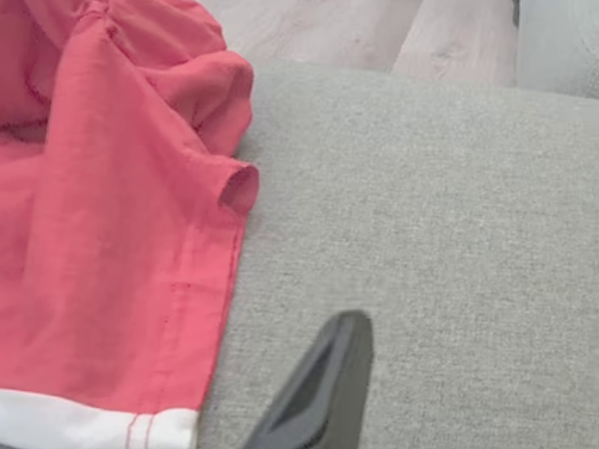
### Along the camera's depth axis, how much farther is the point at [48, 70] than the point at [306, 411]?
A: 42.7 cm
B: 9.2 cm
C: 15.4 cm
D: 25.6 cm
D: 25.6 cm

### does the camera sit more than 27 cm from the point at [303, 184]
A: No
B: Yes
B: Yes

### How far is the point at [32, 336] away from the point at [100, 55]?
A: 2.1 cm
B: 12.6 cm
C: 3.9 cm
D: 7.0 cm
B: 12.6 cm

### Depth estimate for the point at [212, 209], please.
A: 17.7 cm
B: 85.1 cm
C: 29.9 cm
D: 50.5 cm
C: 29.9 cm

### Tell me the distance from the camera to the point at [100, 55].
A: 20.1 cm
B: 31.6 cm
B: 31.6 cm

